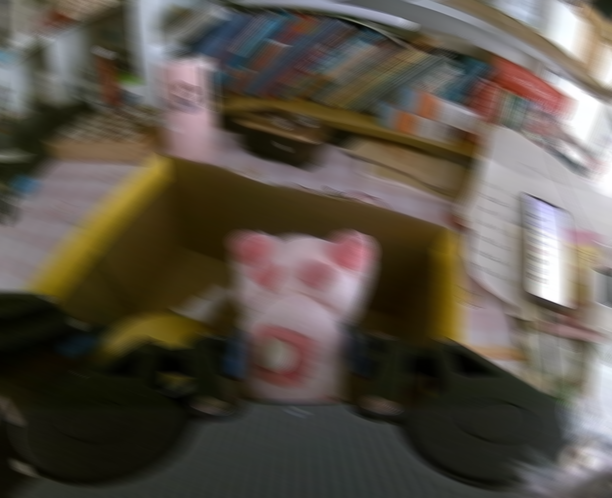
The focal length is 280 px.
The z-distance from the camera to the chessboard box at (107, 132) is 400 mm.
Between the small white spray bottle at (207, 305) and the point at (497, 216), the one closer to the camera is the small white spray bottle at (207, 305).
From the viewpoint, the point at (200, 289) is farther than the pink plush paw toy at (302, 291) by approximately 140 mm.
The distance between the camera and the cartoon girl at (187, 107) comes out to 343 mm.
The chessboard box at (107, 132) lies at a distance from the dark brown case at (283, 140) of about 326 mm.
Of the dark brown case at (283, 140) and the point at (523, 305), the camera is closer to the point at (523, 305).
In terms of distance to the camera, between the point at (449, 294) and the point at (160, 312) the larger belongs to the point at (160, 312).
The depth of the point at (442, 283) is 159 mm.
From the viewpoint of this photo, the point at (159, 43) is 394 mm away.
